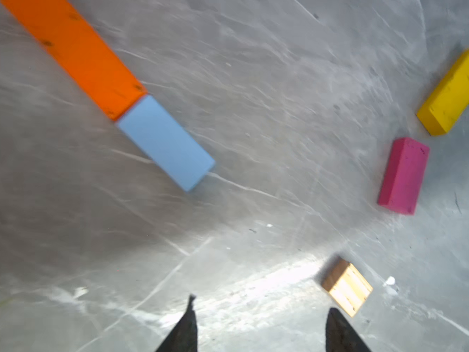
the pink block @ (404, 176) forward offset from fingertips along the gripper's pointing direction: 12.8cm
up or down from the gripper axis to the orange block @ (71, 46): Up
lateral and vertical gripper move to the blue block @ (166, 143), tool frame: 6.6cm left and 4.2cm up
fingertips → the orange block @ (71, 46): 18.4cm
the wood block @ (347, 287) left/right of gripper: Right
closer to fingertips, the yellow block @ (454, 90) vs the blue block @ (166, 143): The blue block
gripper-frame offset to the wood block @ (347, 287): 6.7cm right, 6.6cm down and 7.5cm forward
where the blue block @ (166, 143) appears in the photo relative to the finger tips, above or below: Above
